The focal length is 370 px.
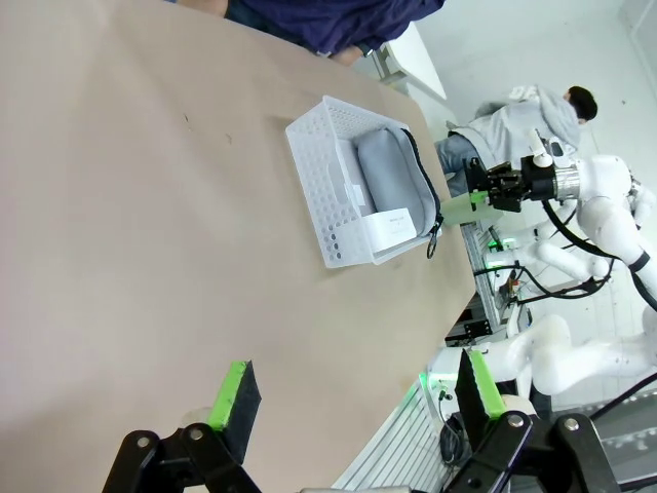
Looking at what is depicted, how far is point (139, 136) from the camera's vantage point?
0.959ft

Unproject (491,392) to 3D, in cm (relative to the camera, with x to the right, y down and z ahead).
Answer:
(5.1, 4.4, 10.3)

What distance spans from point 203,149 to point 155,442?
0.320 m

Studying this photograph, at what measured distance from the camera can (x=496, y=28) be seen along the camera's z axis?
225.7 cm

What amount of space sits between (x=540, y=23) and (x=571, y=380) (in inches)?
102.44

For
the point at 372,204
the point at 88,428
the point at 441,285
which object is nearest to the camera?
the point at 88,428

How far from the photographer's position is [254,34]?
1.542 feet

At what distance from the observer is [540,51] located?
2.142 m

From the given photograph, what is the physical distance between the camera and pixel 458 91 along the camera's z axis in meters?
2.589

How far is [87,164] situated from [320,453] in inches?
14.54

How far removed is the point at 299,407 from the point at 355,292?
0.629ft

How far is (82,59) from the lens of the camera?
0.820 ft

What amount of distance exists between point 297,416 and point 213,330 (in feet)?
0.443

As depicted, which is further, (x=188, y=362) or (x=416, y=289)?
(x=416, y=289)

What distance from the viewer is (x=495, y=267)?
1.767 meters

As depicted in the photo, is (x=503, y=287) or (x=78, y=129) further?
(x=503, y=287)

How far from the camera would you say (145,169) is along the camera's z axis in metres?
0.293

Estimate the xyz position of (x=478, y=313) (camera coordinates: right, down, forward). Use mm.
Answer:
(890, 365, 2067)

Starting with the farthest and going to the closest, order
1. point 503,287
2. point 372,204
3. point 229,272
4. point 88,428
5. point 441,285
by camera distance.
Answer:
point 503,287
point 441,285
point 372,204
point 229,272
point 88,428

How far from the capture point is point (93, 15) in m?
0.261

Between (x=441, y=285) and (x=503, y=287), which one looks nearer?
(x=441, y=285)

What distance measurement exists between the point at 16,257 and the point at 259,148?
0.965 ft

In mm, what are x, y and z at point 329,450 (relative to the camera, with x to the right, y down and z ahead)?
(1, 228, 389)
